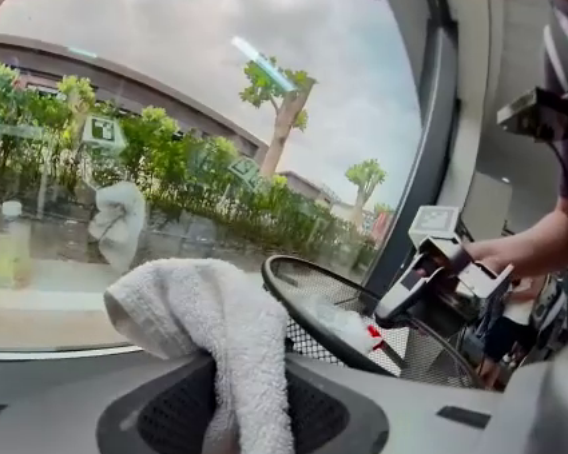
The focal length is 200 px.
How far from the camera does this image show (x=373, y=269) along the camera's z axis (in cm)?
103.4

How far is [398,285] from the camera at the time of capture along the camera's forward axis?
265 mm

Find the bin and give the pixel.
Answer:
(324, 314)

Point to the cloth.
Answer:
(223, 358)

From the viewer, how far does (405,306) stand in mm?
262

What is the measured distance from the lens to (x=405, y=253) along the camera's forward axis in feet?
3.228

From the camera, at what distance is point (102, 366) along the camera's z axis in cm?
15.1
